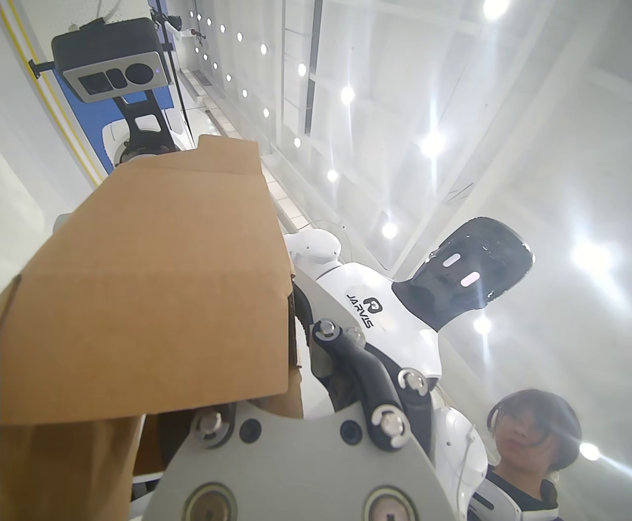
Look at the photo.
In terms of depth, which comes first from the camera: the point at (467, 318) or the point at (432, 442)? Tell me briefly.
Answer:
Should be the point at (432, 442).
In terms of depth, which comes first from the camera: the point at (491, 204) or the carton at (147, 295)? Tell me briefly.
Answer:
Should be the carton at (147, 295).
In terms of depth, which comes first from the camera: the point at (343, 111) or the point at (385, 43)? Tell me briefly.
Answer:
Should be the point at (385, 43).
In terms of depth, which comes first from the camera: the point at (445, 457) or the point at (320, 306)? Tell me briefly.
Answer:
Should be the point at (320, 306).
